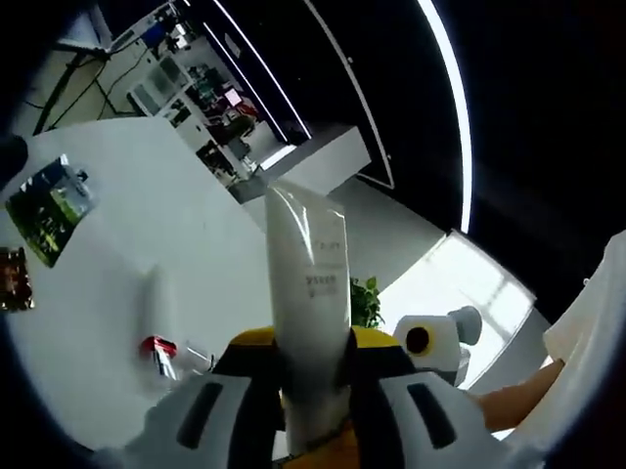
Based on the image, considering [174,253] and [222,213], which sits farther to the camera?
[222,213]

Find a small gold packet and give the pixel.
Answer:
(12, 277)

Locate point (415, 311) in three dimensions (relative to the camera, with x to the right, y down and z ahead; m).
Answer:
(1.190, 0.919, 2.162)

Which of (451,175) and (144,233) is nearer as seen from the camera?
(144,233)

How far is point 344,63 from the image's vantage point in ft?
6.385

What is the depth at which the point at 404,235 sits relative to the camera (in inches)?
114.62

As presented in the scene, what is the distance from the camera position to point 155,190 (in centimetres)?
36.6

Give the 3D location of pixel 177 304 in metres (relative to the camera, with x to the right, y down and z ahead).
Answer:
(-0.215, 0.108, 0.254)

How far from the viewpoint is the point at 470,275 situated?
2056 mm

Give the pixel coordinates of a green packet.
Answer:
(50, 207)

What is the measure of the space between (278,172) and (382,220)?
5.981ft

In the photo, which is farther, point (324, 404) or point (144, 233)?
point (144, 233)

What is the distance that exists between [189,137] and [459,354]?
2.465 meters

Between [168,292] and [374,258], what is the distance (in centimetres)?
286.1

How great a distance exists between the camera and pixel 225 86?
11.172 feet

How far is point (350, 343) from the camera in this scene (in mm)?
89

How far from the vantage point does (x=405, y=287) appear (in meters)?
2.414

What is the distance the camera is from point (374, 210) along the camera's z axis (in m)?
3.473

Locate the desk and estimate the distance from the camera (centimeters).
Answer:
(148, 226), 28.6 centimeters
